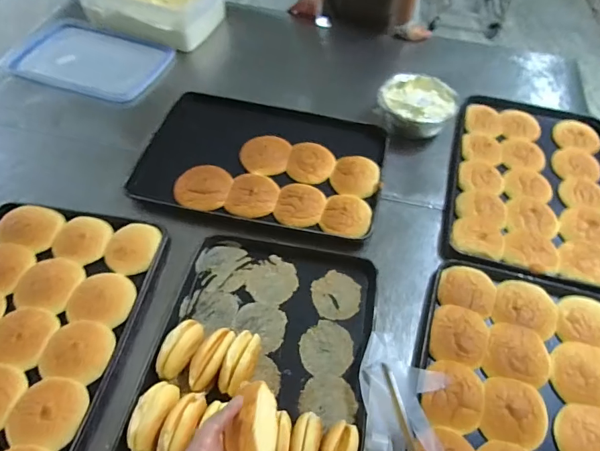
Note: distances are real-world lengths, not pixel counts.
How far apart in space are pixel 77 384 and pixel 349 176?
0.70 meters

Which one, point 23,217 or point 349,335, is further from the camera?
point 23,217

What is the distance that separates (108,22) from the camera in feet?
4.34

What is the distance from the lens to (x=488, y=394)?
700 mm

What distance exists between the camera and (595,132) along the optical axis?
3.374 feet

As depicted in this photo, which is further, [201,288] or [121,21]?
[121,21]

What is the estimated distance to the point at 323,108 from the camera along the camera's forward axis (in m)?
1.30

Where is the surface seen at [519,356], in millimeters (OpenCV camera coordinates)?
(415, 247, 728)

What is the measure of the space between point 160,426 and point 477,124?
102.4 cm

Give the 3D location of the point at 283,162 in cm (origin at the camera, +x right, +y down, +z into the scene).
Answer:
(-4.0, -15.4, 103.0)

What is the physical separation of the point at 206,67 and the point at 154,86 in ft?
0.62

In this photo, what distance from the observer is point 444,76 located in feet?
4.15

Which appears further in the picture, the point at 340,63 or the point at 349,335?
the point at 340,63

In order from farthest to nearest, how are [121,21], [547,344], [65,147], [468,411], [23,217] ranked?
[121,21] > [65,147] > [23,217] > [547,344] > [468,411]

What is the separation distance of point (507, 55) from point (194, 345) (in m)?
1.26

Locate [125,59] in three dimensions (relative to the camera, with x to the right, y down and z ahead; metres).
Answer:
(-0.513, -0.487, 1.275)

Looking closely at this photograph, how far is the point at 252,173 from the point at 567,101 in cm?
94.3

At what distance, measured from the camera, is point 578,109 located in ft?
3.88

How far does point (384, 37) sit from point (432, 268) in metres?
0.92

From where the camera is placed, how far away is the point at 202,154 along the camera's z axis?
1.03 meters

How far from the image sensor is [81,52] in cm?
127.9

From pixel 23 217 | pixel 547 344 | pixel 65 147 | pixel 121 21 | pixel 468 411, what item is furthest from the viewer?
pixel 121 21

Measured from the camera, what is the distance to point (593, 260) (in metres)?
0.84
